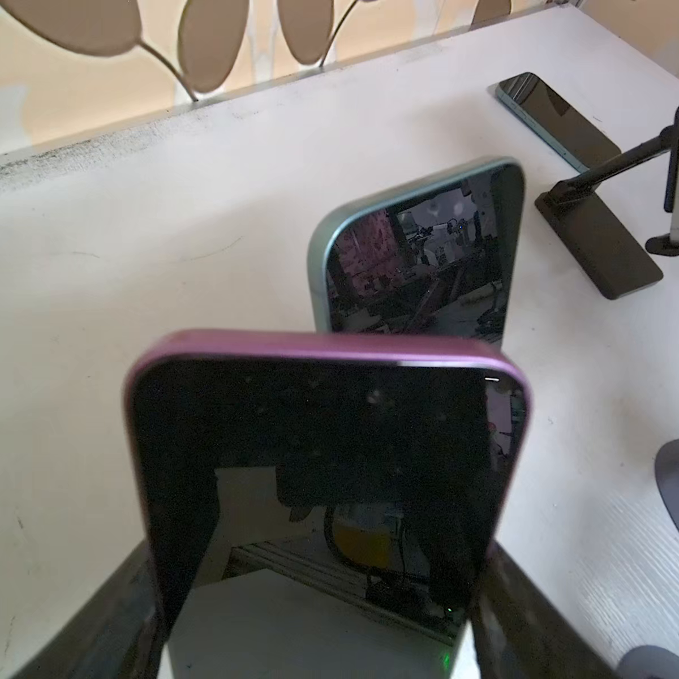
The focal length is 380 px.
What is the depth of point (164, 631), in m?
0.087
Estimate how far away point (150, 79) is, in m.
0.343
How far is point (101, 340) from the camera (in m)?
0.240
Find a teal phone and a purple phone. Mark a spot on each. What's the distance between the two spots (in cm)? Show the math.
Teal phone: pixel (409, 258), depth ≈ 9.6 cm
Purple phone: pixel (327, 454), depth ≈ 7.3 cm
Difference in the image plane ≈ 4.5 cm
Depth difference = 9.6 - 7.3 = 2.3 cm
Distance = sqrt(difference in the image plane^2 + depth difference^2) = sqrt(4.5^2 + 2.3^2) = 5.1 cm
